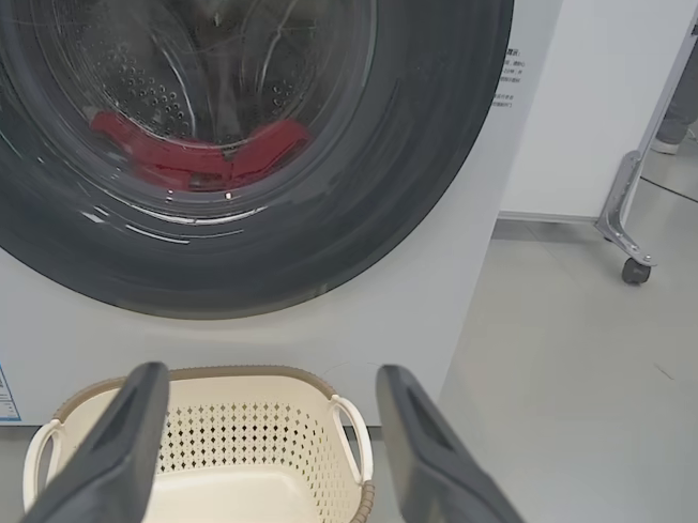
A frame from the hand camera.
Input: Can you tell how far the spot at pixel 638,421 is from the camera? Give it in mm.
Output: 771 mm
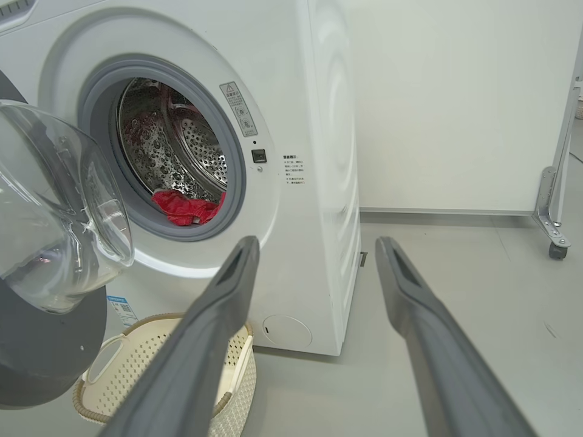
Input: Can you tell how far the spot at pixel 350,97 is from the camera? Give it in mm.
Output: 732 mm
